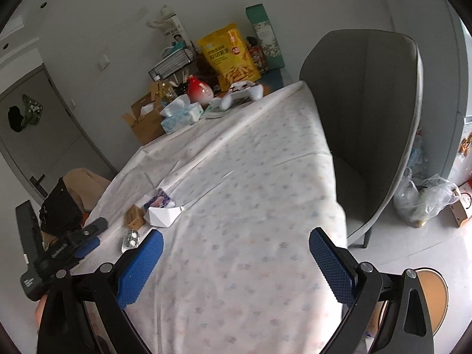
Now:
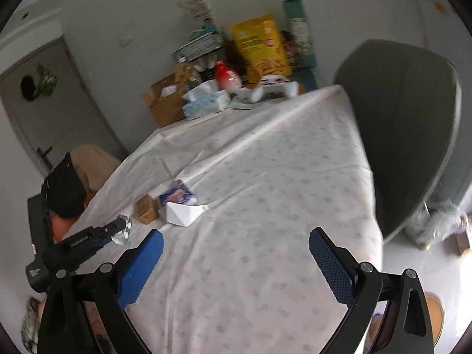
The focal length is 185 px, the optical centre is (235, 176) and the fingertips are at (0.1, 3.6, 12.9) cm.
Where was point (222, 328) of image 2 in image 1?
[199, 309]
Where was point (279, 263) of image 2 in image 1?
[243, 247]
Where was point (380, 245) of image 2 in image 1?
[343, 222]
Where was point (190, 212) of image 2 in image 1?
[169, 214]
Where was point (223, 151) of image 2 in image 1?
[196, 158]
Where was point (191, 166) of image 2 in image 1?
[170, 176]
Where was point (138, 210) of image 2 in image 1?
[127, 219]
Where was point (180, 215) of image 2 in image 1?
[161, 217]
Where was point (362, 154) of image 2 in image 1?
[321, 141]
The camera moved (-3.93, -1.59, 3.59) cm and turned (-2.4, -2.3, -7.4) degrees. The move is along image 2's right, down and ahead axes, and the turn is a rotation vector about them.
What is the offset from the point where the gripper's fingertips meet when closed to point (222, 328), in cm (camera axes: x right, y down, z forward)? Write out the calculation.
Match in image 1: (199, 309)
Lens distortion: too large to triangulate
Depth by eye ≈ 14.2 cm
Right of the camera ≈ -1.4 cm
Down from the camera ≈ 15.6 cm
From the fingertips = (right, down, depth) - fingertips = (-1.4, 15.6, 14.2) - (0.1, 3.6, 12.9) = (-1.5, 12.0, 1.3) cm
Between the fingers? no
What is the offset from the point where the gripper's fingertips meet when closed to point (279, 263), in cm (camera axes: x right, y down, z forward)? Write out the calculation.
Match in image 1: (243, 247)
Lens distortion: too large to triangulate
Depth by eye ≈ 17.9 cm
Right of the camera ≈ 4.8 cm
Down from the camera ≈ 9.3 cm
From the fingertips = (right, down, depth) - fingertips = (4.8, 9.3, 17.9) - (0.1, 3.6, 12.9) = (4.7, 5.7, 5.0) cm
Between the fingers? no
